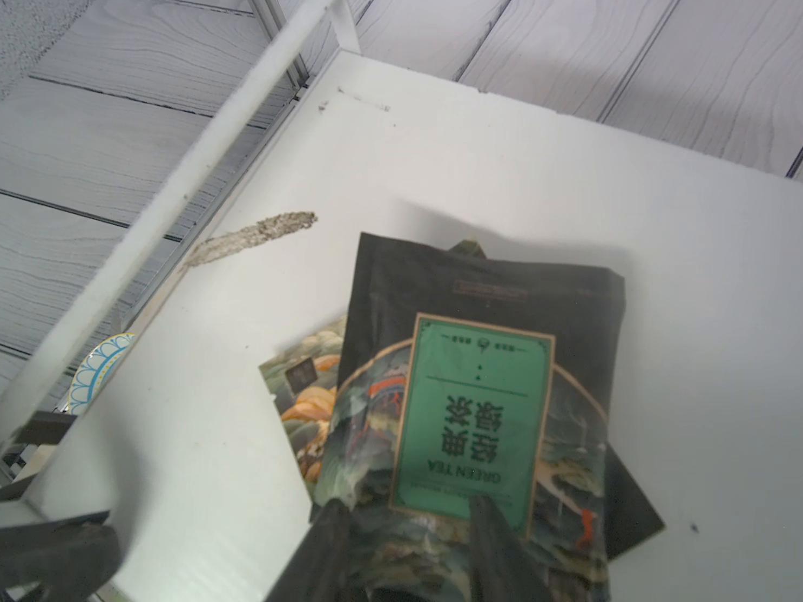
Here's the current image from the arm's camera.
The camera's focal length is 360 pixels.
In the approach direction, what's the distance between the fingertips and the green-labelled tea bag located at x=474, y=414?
0.009 metres
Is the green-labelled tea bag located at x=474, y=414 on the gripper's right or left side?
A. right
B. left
A
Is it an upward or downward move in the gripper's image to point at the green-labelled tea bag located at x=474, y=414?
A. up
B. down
A
